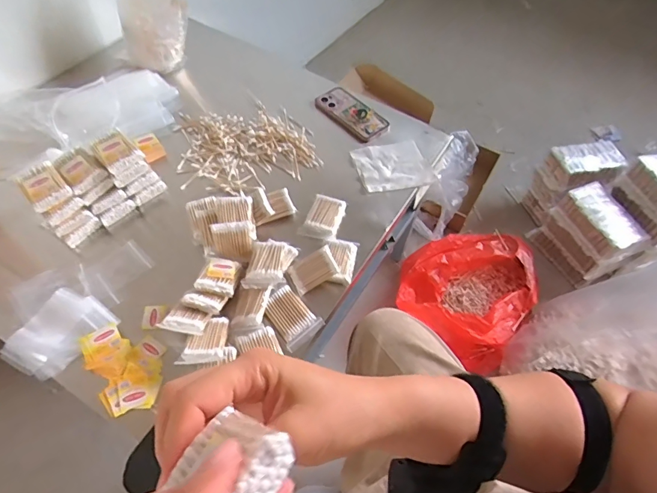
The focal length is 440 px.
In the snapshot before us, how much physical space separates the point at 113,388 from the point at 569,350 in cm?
87.3

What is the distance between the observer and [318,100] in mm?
931

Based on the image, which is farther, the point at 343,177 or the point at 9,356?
the point at 343,177

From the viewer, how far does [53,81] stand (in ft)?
3.108

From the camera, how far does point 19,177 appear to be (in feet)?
2.251

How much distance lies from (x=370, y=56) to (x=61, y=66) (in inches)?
48.03

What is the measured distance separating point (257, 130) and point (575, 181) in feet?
2.823

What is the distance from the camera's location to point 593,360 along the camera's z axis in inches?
35.67

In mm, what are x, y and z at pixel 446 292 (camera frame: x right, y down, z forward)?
(318, 124, 1156)

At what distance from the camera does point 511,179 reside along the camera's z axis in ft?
4.885

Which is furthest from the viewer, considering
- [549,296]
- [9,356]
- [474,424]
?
[549,296]

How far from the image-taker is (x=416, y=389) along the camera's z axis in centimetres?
27.0

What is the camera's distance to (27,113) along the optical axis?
31.04 inches

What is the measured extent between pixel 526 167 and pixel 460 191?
0.855 feet

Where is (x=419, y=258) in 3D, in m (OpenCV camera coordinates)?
(0.250, 0.032, 1.177)

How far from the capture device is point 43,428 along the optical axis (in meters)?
1.107

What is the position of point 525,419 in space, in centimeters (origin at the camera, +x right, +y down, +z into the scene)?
(13.3, 11.7, 28.5)

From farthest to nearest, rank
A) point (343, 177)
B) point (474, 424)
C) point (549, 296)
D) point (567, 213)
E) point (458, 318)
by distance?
1. point (549, 296)
2. point (567, 213)
3. point (458, 318)
4. point (343, 177)
5. point (474, 424)

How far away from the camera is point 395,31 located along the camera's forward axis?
175.9 centimetres

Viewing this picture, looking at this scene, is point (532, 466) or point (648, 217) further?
point (648, 217)

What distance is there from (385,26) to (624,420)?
1.810 metres

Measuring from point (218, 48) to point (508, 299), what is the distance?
0.910 metres
